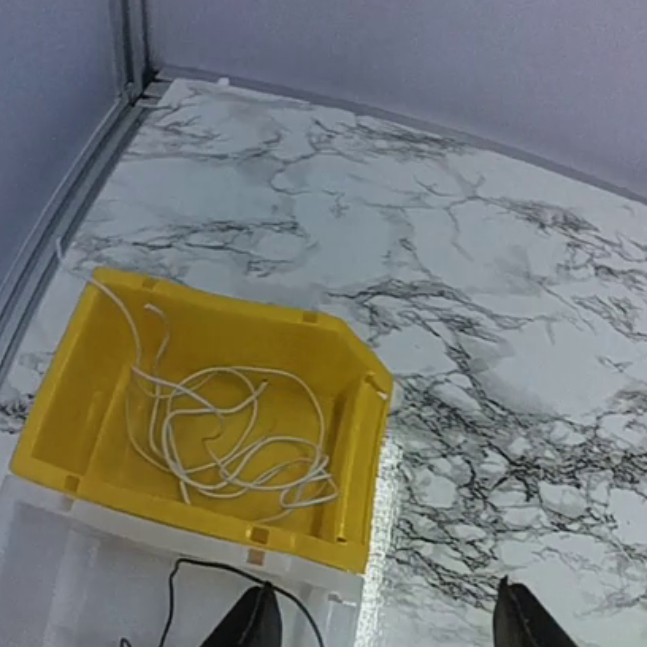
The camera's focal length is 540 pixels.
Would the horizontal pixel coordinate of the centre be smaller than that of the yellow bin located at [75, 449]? no
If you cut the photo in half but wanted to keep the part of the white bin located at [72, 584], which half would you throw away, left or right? right
